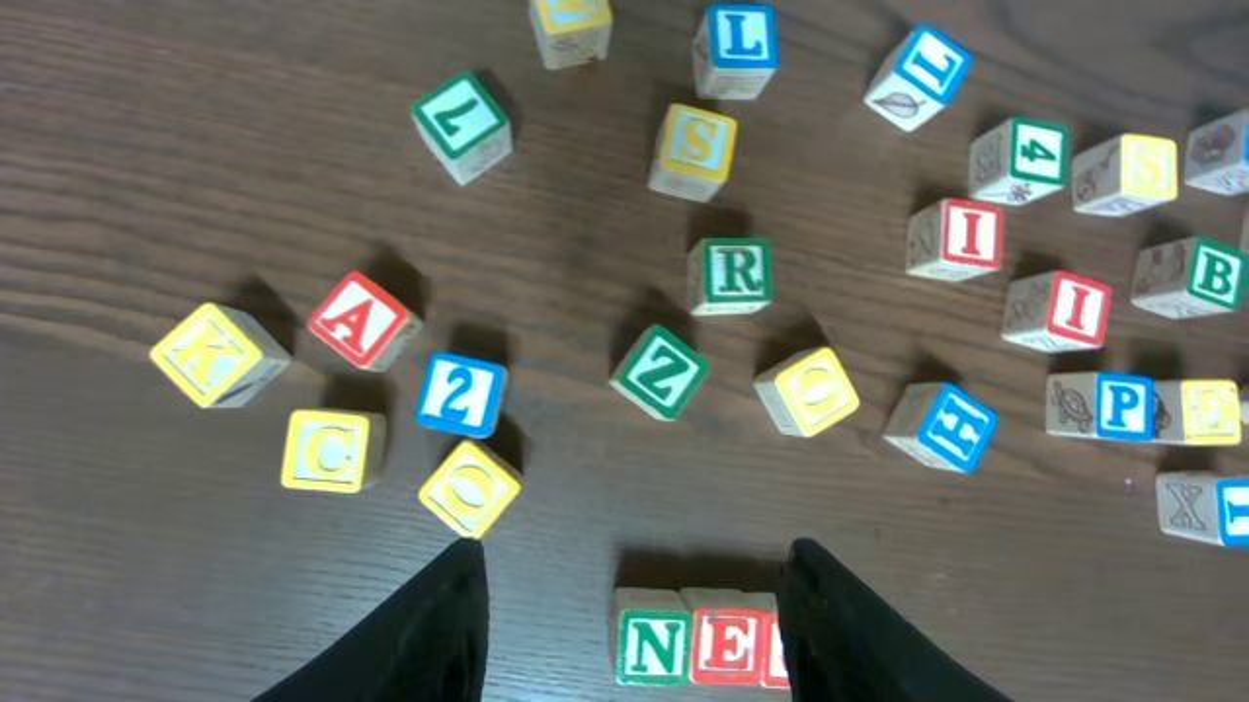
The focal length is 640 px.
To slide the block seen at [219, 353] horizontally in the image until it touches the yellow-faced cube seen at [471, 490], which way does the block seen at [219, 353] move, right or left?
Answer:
right
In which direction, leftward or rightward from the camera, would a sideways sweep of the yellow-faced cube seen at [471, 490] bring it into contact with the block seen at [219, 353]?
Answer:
leftward
